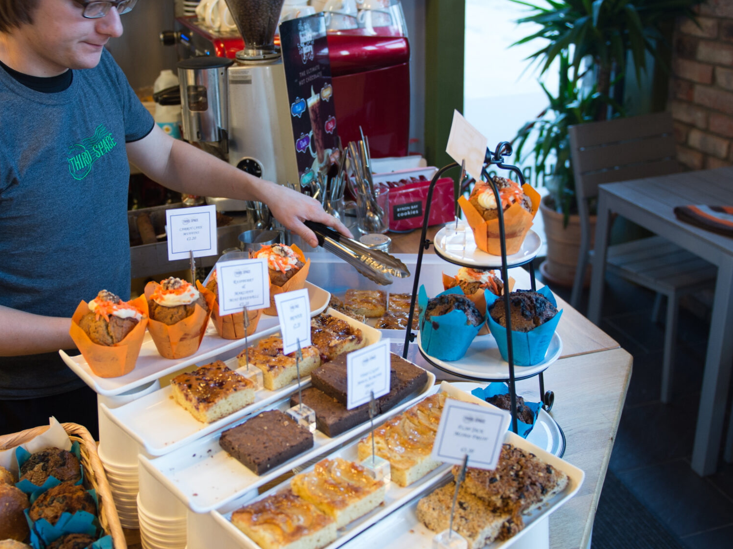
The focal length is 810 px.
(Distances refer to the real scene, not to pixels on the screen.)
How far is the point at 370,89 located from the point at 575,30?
151cm

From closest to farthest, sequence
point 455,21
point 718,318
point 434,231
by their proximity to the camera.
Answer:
point 434,231 → point 718,318 → point 455,21

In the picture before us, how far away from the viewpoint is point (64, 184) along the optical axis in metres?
1.46

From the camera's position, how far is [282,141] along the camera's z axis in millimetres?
2083

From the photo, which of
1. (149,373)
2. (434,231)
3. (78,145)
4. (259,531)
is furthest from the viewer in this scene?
(434,231)

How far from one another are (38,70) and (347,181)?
89 centimetres

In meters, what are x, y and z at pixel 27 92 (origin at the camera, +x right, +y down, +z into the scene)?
(-0.61, -0.33, 1.39)

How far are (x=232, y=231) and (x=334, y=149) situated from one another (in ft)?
1.15

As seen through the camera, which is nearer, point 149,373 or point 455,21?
point 149,373

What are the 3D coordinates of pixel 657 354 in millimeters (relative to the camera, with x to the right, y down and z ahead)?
(1217, 330, 3528)

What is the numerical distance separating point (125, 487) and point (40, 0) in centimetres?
80

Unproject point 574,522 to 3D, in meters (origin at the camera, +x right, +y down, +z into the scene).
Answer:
(0.31, 0.38, 1.28)

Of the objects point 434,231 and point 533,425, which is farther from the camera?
point 434,231

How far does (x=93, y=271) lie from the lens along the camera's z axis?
157cm

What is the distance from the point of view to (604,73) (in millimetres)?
3654

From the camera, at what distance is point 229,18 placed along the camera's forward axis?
8.36 feet

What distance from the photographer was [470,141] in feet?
4.51

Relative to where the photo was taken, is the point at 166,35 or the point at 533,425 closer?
the point at 533,425

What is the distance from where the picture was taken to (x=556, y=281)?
415 centimetres

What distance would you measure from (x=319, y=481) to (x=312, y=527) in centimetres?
8

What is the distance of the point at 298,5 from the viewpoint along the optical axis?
260 cm

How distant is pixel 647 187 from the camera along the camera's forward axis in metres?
3.14

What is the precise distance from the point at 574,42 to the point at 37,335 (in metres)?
2.88
